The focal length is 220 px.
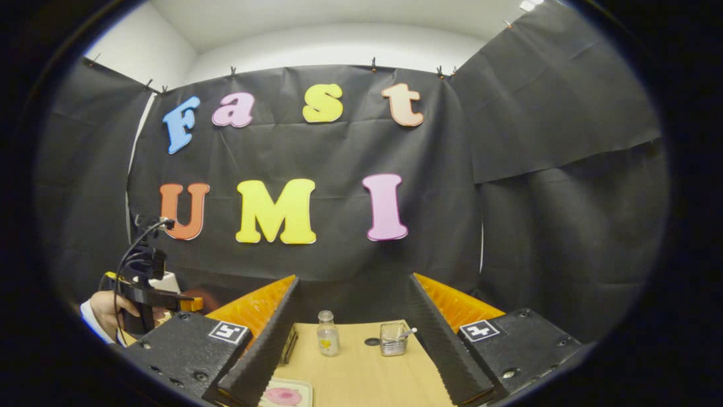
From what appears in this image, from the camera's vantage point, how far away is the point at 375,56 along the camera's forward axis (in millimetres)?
977

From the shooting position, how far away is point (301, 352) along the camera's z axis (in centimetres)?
49.3

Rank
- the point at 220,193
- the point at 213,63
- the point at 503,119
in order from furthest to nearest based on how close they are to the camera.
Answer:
the point at 213,63 → the point at 220,193 → the point at 503,119

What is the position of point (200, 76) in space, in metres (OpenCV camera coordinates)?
(-1.115, -0.994, 0.898)

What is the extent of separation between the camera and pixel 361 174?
878 mm

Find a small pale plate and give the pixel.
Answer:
(286, 396)

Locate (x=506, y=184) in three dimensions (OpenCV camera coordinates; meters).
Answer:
(0.562, -0.075, 0.685)

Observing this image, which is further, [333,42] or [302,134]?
[333,42]

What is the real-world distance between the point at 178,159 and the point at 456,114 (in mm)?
1415

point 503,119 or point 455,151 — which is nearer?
point 503,119

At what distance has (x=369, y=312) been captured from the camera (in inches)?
31.79

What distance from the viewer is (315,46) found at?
3.265 ft

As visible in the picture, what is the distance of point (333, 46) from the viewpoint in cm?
100.2

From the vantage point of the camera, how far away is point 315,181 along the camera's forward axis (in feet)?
2.816

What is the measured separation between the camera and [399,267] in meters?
0.841

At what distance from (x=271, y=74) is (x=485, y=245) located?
143.7 cm

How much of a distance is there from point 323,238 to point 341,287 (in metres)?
0.245

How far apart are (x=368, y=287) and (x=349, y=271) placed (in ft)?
0.375
